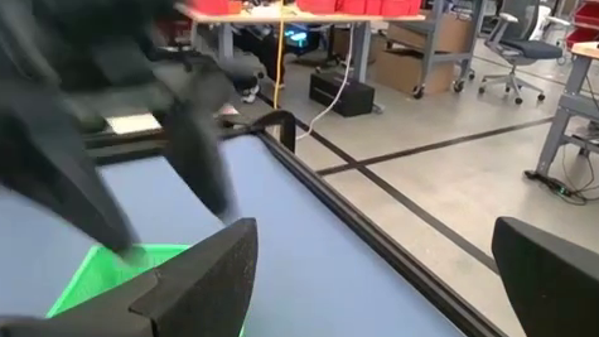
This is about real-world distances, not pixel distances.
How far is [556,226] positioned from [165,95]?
2.213 meters

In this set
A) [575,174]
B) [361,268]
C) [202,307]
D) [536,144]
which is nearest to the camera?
[202,307]

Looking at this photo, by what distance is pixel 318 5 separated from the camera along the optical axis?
270.1 centimetres

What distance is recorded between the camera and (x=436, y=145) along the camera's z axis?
2.680m

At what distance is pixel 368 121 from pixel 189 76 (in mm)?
2810

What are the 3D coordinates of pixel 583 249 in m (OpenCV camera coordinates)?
(0.058, 0.017, 0.078)

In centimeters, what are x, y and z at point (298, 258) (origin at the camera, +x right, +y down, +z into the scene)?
(0.0, 10.5, 48.1)

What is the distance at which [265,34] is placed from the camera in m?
2.846

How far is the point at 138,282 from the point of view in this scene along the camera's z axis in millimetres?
72

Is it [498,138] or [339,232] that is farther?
[498,138]

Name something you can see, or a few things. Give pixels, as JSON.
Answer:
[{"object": "green tray", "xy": [101, 282]}]

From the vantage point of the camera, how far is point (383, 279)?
0.455 metres

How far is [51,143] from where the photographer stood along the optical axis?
6.93 inches

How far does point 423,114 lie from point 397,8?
84.0 cm

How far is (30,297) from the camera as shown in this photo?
1.373 ft

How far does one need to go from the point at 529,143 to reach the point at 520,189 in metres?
0.771

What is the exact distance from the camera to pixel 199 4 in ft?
7.602

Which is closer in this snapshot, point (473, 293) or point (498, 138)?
point (473, 293)
